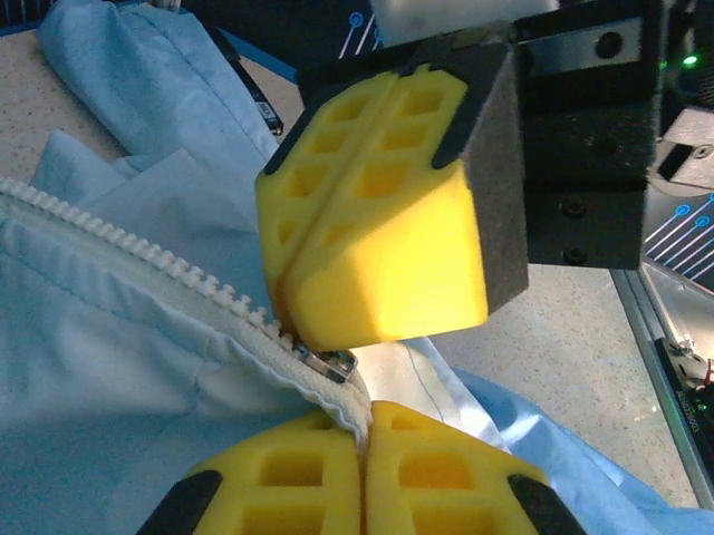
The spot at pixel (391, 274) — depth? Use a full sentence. Along the camera's viewing axis, the spot at pixel (391, 274) is 77 mm out.
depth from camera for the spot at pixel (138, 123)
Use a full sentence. The range from the camera to the spot at pixel (138, 123) is 337 mm.
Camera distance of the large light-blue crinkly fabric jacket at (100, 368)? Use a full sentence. The large light-blue crinkly fabric jacket at (100, 368) is at a depth of 84 mm.
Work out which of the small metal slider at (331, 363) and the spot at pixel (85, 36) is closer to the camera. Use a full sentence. In this photo, of the small metal slider at (331, 363) and the spot at pixel (85, 36), the one closer to the camera is the small metal slider at (331, 363).
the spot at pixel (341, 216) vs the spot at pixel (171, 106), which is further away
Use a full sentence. When the spot at pixel (341, 216) and the spot at pixel (171, 106) are compared by camera distance, the farther is the spot at pixel (171, 106).
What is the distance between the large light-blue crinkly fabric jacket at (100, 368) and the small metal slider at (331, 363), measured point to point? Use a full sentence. The estimated distance from the small metal slider at (331, 363) to the large light-blue crinkly fabric jacket at (100, 368) is 46 mm.
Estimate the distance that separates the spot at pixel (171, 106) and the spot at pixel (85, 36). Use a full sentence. Measured in 3D, the distance from the spot at pixel (171, 106) to the spot at pixel (85, 36) is 111 mm.
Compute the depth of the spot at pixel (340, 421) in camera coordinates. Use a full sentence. The camera is separated from the spot at pixel (340, 421) by 77 mm.
